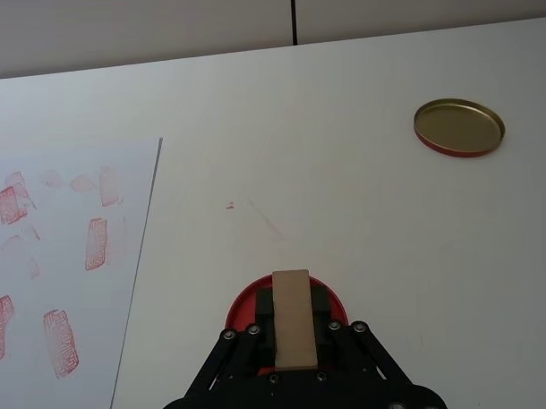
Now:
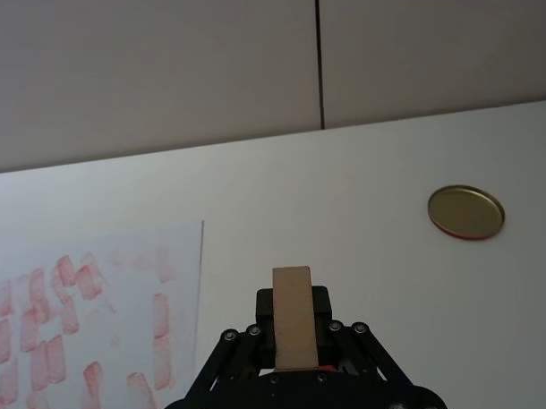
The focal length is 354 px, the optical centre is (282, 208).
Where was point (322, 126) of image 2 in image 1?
[295, 41]
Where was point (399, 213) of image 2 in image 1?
[382, 130]
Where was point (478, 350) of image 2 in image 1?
[472, 273]
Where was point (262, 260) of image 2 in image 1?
[219, 182]
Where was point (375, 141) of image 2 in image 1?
[356, 57]
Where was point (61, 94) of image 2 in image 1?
out of view
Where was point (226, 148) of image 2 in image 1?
[184, 65]
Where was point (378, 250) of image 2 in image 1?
[356, 169]
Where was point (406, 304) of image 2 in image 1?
[388, 226]
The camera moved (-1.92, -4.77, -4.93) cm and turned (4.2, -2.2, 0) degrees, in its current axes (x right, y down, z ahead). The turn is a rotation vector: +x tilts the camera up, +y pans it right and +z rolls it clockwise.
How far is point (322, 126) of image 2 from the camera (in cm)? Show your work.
In image 1: (295, 41)
Lens distortion: small
With the camera's turn undone = (295, 41) rotated by (-4.2, 2.2, 0) degrees = (308, 71)
Parallax in y = 71 - 126 = -55 px
Pixels from centre = 71 - 208 = -137 px
Depth = (focal length * move down - pixels from centre * move ahead) / parallax = (354 * (-4.77) - (-137) * (-4.93)) / (-55) = (-1688.58 - 675.41) / (-55) = -2363.99 / (-55) = 43.0 cm
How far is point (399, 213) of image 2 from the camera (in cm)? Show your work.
In image 1: (382, 130)
Lens distortion: small
With the camera's turn undone = (382, 130) rotated by (-4.2, 2.2, 0) degrees = (395, 156)
Parallax in y = 156 - 213 = -57 px
Pixels from centre = 156 - 208 = -52 px
Depth = (focal length * move down - pixels from centre * move ahead) / parallax = (354 * (-4.77) - (-52) * (-4.93)) / (-57) = (-1688.58 - 256.36) / (-57) = -1944.94 / (-57) = 34.1 cm
